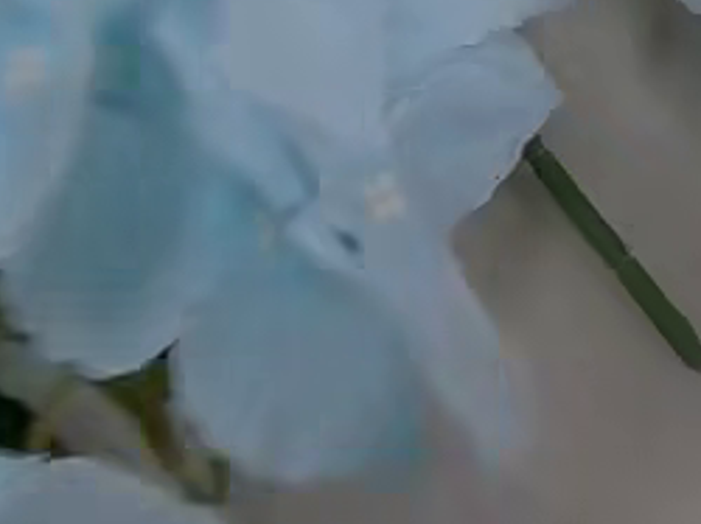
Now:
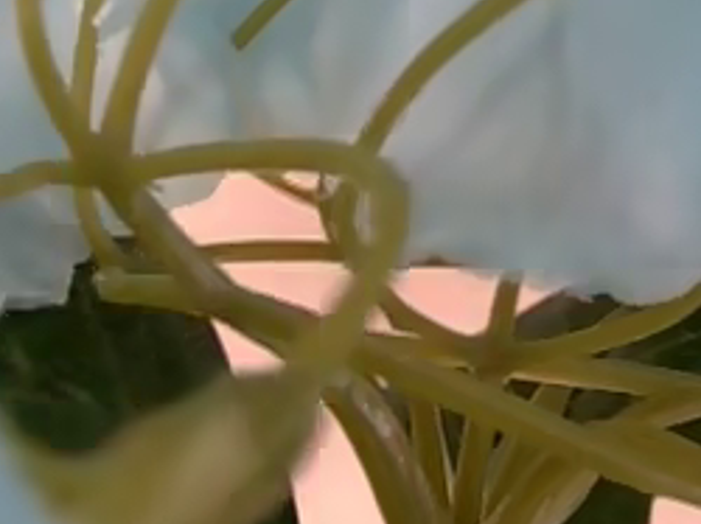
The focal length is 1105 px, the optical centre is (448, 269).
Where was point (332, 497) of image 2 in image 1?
out of view
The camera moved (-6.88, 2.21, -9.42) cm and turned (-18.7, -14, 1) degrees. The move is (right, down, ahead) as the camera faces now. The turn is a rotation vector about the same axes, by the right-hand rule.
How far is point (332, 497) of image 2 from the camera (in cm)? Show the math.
Same point in image 1: out of view, so can't triangulate
Estimated depth ≈ 28.4 cm
